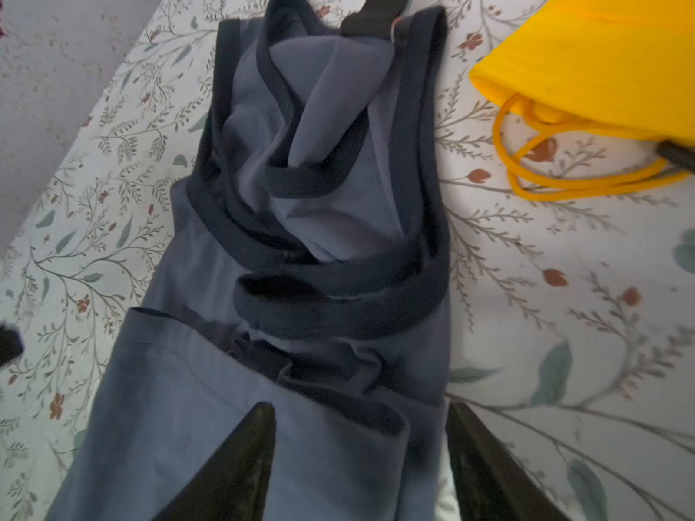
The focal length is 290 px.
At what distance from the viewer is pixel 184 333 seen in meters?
0.17

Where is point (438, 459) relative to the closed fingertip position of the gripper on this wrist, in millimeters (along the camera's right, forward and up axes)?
(35, 32, -33)

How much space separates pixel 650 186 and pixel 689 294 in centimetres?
4.5

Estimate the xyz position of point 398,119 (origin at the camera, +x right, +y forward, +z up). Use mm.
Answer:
(32, 176, 81)

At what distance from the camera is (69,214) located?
0.33 meters

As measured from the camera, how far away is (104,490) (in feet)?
0.55

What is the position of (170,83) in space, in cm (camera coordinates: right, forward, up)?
(-19.4, 32.7, 18.3)

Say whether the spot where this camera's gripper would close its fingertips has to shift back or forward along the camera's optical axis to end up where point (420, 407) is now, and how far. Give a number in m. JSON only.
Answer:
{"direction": "forward", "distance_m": 0.035}

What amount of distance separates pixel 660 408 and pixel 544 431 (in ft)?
0.14

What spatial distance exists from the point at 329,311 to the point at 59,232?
35.5 centimetres

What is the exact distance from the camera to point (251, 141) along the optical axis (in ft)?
0.74

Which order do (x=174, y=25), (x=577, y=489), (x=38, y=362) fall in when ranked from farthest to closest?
(x=174, y=25)
(x=38, y=362)
(x=577, y=489)

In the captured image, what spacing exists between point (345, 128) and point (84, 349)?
270 millimetres

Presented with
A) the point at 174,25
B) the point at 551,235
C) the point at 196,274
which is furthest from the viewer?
the point at 174,25

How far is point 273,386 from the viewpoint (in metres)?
0.13

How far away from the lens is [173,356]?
17.3cm

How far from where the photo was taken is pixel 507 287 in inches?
5.44

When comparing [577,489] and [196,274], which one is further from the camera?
[196,274]

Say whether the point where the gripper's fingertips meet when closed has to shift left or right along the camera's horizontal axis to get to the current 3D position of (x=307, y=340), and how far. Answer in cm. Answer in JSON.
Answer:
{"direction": "left", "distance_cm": 2.4}

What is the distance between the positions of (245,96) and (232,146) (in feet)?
0.14

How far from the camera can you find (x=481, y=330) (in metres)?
0.14

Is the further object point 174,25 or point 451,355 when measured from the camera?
point 174,25

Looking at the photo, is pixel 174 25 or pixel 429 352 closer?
pixel 429 352

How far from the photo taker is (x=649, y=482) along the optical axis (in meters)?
0.10

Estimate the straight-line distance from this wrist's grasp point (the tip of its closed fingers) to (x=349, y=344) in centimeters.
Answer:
5.1

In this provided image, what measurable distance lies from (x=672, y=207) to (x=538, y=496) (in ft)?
0.45

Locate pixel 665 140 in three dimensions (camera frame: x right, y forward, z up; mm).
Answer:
(136, 117, 48)
